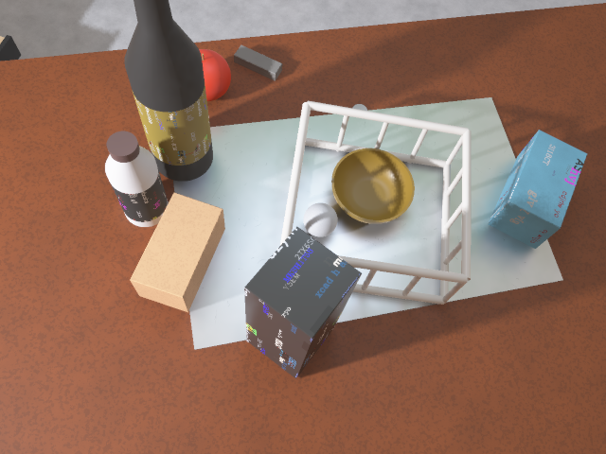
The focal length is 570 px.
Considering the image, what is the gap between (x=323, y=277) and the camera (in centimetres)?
49.3

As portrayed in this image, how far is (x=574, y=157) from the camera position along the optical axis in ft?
2.379

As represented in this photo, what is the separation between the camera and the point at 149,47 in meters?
0.544

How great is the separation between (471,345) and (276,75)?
45.5cm

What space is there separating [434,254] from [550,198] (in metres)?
0.162

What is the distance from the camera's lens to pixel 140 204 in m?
0.660

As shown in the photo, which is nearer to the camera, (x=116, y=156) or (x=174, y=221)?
(x=116, y=156)

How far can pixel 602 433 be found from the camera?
0.652 metres

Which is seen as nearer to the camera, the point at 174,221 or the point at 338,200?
the point at 174,221

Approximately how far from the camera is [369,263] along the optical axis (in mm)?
616

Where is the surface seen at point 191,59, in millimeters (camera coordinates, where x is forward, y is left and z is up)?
(574, 110, 167)

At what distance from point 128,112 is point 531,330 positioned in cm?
60.0

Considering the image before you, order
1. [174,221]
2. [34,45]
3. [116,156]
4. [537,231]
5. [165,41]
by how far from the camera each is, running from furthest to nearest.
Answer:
[34,45]
[537,231]
[174,221]
[116,156]
[165,41]

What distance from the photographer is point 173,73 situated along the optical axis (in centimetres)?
56.5

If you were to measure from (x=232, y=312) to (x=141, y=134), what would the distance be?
10.79 inches

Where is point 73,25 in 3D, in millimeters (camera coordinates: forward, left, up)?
(1995, 779, 688)

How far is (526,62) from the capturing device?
88.1 cm
